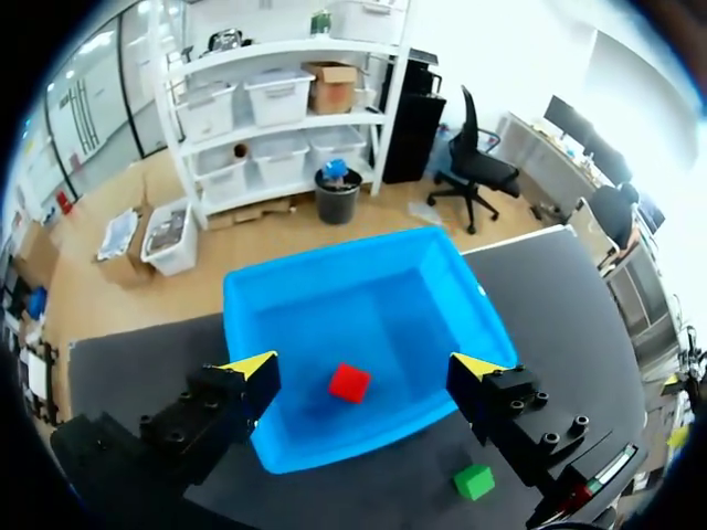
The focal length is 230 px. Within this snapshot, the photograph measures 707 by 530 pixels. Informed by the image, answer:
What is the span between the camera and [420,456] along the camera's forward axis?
17.5cm

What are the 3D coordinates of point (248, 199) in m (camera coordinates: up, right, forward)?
(0.401, -0.653, 1.160)

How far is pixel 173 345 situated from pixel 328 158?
1.189 m

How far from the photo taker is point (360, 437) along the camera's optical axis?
6.78 inches

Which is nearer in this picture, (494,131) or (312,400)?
(312,400)

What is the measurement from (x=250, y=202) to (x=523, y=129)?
2667 millimetres

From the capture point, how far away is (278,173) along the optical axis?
3.718 ft

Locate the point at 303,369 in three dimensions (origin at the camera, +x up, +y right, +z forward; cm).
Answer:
(-9.9, -6.0, 21.3)

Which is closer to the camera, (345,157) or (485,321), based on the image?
(485,321)

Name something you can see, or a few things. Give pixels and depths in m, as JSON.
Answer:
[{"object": "red cube", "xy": [349, 383], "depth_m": 0.185}, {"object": "blue box", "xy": [264, 320], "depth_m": 0.229}]

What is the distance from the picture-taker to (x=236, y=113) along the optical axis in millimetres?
811

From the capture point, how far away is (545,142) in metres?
1.400

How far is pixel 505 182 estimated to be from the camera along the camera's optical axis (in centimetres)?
105.9

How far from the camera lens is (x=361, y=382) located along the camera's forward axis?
0.614 ft

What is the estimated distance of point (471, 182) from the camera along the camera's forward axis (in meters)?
1.406

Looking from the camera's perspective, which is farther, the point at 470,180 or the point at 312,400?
the point at 470,180

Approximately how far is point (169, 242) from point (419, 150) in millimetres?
1653

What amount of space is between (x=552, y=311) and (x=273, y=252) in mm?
1184
